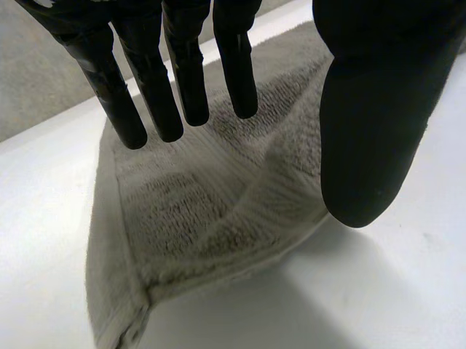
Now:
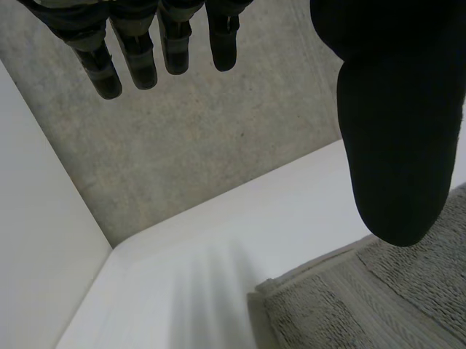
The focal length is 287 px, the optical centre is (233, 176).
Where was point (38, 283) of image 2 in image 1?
out of view
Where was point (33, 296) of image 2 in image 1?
out of view
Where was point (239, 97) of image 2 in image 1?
out of view
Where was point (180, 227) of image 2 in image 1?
[37, 134]
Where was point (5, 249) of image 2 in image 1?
out of view
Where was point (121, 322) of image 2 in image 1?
out of view
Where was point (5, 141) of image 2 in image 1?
out of view
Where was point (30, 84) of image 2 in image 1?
out of view
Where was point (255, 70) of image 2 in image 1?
out of view
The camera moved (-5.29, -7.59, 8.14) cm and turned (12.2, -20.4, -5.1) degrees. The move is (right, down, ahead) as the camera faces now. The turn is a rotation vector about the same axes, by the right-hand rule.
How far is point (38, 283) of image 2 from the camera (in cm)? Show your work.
Same point in image 1: out of view, so can't triangulate
Estimated depth ≈ 37.0 cm
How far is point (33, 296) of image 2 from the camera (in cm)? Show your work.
Same point in image 1: out of view, so can't triangulate
Estimated depth ≈ 35.4 cm
